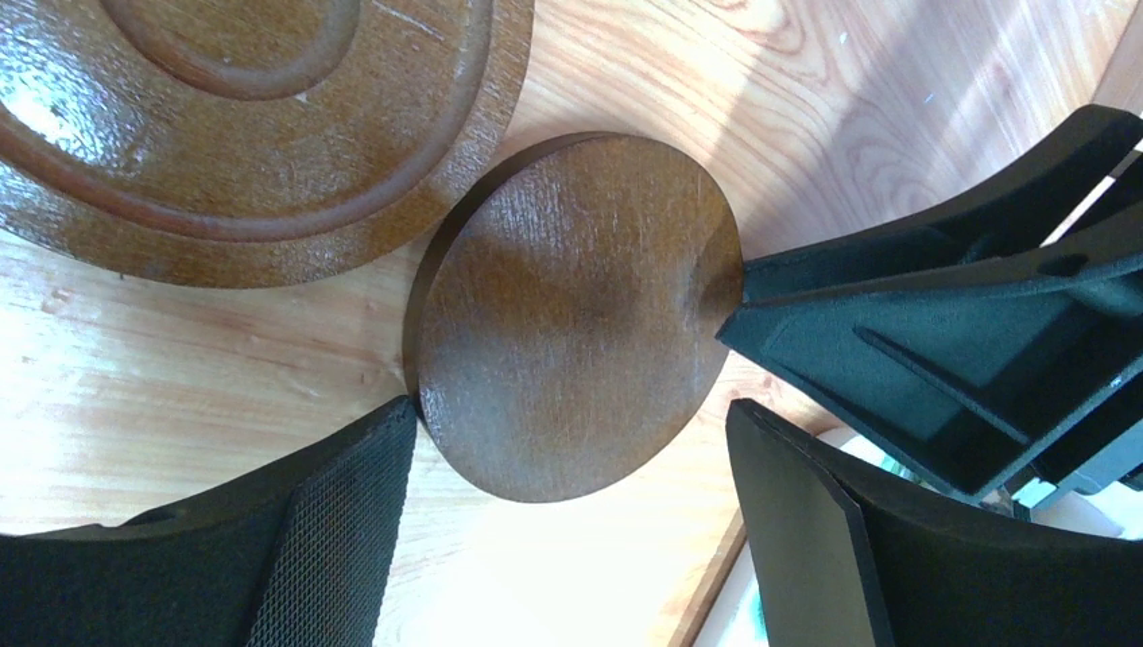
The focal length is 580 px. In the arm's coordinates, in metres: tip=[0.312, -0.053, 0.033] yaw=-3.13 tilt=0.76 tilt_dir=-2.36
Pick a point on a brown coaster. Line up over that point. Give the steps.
Brown coaster: at (577, 289)
Where the gripper would land: (549, 379)
Offset right in the image ≈ 0.008 m
Offset up in the image ≈ 0.025 m
Image right, in the arm's axes = (cos(yaw), sin(yaw)) = (cos(-3.13), sin(-3.13)) = (-1.000, -0.012)
Image up, in the arm's axes = (-sin(yaw), cos(yaw)) = (0.012, -1.000)
Move = offset right × image right + offset up × image up = 0.008 × (-1.000, -0.012) + 0.025 × (0.012, -1.000) = (-0.008, -0.025) m
Target = tip + move = (0.312, -0.053) + (-0.008, -0.025) = (0.304, -0.078) m
Distance to move = √((-0.008)² + (-0.025)²) = 0.026 m
Lined up before moving (within 0.02 m)? 0.026 ≥ 0.02, so no
